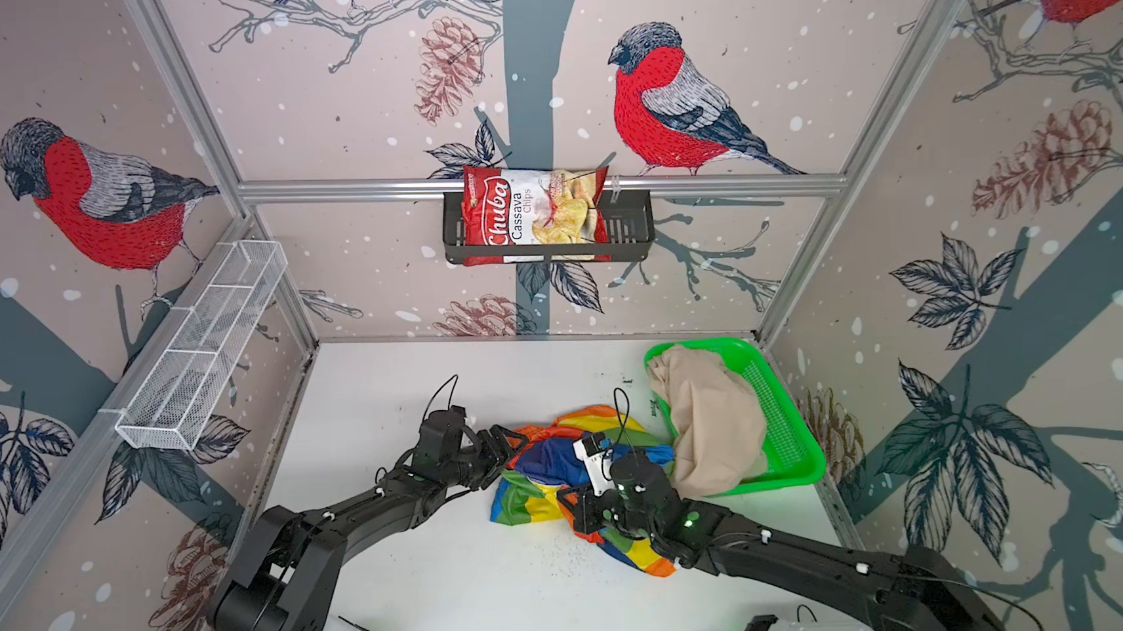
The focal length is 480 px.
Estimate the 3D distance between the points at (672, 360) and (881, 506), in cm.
47.3
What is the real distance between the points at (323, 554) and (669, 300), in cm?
103.6
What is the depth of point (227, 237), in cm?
93.4
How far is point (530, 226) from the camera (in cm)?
91.3
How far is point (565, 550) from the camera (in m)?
0.883
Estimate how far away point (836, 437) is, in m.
1.019
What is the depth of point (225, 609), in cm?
44.5
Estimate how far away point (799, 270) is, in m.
1.107
